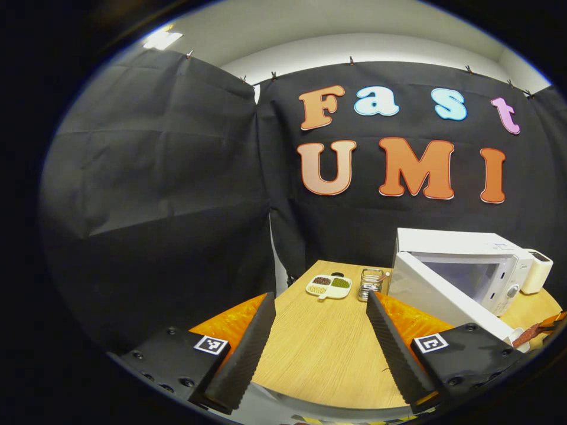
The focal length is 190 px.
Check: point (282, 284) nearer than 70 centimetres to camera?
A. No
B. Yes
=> A.
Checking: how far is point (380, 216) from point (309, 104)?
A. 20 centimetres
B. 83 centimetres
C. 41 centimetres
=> B.
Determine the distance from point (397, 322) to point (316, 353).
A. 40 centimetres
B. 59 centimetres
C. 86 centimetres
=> A.
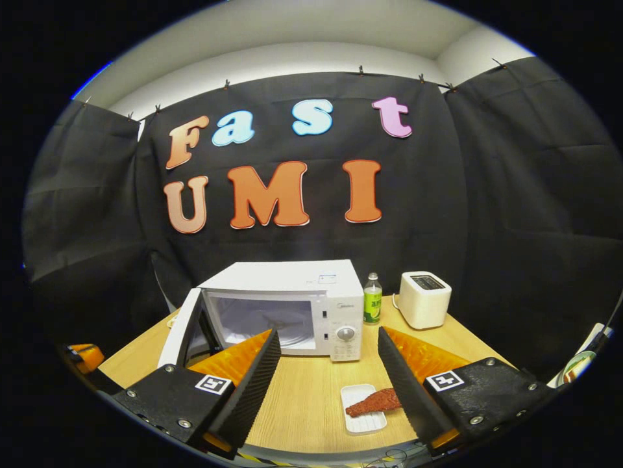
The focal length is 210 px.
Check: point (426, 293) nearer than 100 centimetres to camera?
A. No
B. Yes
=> B.
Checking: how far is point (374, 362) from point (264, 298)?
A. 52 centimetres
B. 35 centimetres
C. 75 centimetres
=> B.
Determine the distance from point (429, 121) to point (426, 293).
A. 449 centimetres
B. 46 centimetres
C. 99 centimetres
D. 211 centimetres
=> C.
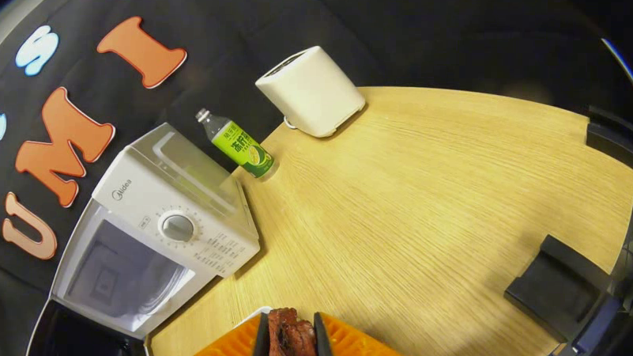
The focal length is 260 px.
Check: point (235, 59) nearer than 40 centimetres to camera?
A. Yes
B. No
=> B.
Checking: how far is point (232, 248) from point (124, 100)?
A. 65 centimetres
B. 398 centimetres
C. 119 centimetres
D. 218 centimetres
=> A.
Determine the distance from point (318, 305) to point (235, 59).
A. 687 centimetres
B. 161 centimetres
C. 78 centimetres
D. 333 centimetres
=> C.
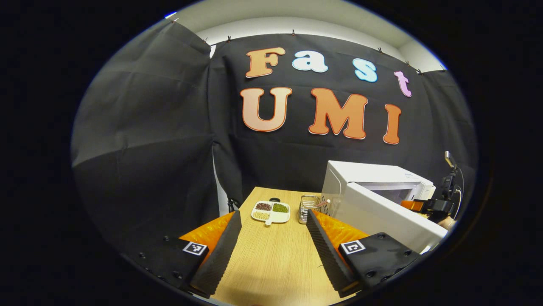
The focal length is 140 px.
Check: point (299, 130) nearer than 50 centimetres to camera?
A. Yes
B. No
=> B.
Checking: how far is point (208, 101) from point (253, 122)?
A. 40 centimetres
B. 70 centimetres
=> A.
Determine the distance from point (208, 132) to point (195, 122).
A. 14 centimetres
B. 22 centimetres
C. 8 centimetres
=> A.
